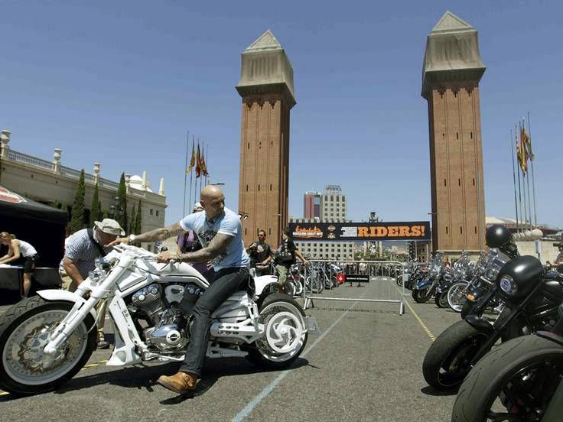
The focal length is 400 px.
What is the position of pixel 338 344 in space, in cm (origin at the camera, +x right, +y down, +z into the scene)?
(74, 174, 522)

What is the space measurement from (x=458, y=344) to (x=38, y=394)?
10.4 ft

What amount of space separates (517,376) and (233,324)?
2.28 m

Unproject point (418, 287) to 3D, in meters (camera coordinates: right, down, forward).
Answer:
(4.54, 2.52, 13.27)

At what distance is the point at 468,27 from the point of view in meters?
56.3

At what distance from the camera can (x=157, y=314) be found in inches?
130

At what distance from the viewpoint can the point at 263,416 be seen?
2.68 meters

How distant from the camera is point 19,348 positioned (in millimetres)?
2922

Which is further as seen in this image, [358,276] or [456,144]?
[456,144]

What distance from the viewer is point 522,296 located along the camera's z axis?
2.88 m

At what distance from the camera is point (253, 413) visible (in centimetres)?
274

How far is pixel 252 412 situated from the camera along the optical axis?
2.75 metres

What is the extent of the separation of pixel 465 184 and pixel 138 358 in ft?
190

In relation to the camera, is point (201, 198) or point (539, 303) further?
point (201, 198)

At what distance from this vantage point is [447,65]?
182 feet

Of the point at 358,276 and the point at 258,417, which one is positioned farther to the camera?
the point at 358,276

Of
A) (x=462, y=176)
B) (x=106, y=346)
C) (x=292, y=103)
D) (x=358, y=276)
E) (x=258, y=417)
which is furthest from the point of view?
(x=292, y=103)

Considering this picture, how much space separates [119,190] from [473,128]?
1935 inches

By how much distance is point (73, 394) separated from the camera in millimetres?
3026

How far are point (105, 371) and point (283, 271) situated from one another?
6844mm

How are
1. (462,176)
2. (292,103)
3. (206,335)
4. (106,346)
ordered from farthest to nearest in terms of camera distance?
(292,103), (462,176), (106,346), (206,335)

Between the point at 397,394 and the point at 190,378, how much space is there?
5.31 ft

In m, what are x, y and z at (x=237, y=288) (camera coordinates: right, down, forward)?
(-0.40, 0.71, 3.67)
